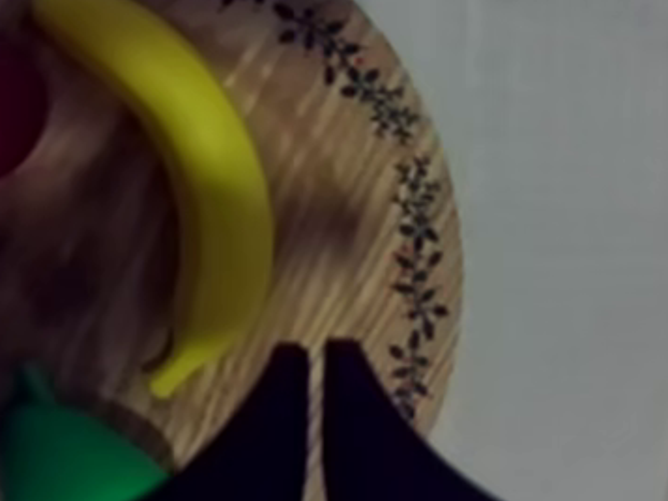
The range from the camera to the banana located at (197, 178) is 23.4 cm.
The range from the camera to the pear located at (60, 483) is 21.1 cm.
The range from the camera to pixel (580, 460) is 37.8 cm.
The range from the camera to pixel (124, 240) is 25.6 cm.
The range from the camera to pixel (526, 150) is 33.3 cm.
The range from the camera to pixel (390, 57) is 28.4 cm.
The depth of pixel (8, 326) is 24.1 cm.
